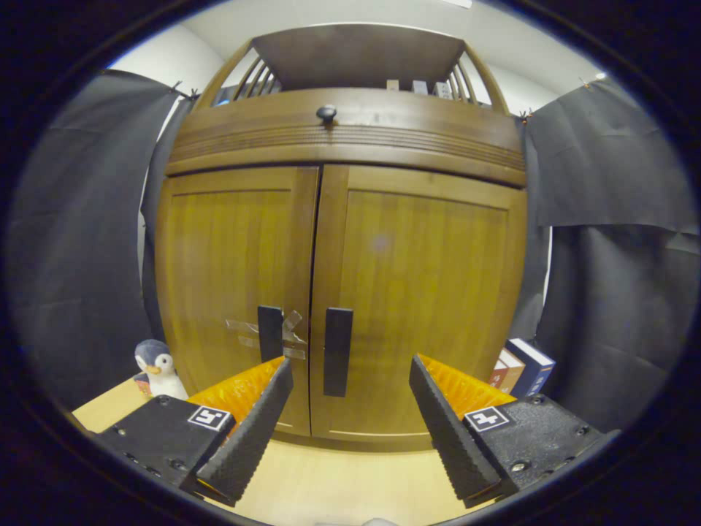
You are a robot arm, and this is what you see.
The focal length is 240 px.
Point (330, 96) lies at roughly 24.4cm from the camera.
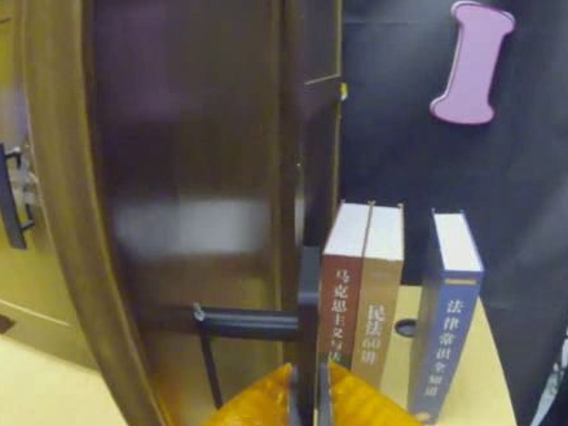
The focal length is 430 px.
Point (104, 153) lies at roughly 10.1cm from the camera.
